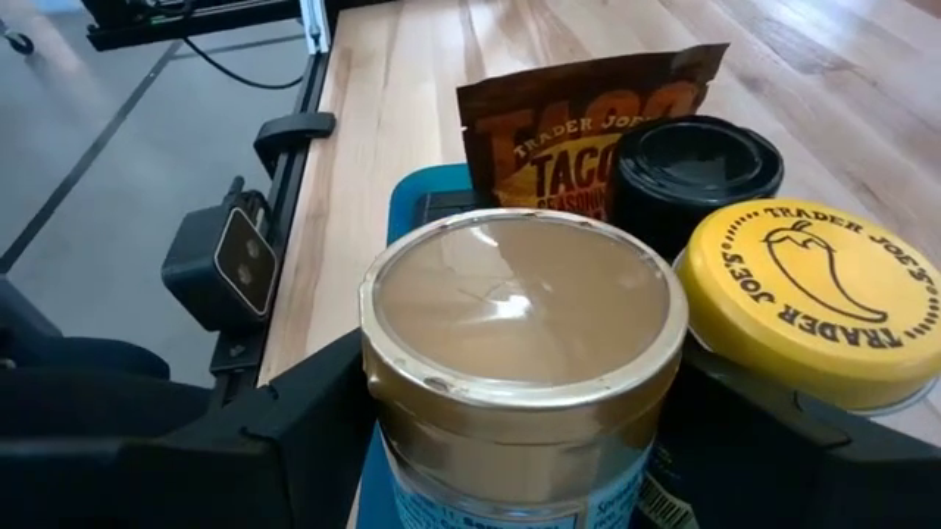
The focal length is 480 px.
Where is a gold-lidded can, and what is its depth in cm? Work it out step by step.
Location: (524, 303)
Edges: (365, 368), (675, 368)
Size in pixels = 675 − 365 = 310 px
Real size ≈ 5.0 cm
Depth = focal length × real size / size in pixels = 480 × 5.0 / 310 = 7.7 cm
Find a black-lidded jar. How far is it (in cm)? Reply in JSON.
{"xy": [697, 163], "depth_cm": 12.4}
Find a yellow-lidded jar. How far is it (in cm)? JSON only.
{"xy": [812, 288], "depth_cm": 8.3}
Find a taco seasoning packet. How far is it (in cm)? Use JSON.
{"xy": [547, 116], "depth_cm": 14.6}
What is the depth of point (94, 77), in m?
2.701
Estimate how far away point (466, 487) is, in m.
0.075
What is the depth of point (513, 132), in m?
0.149
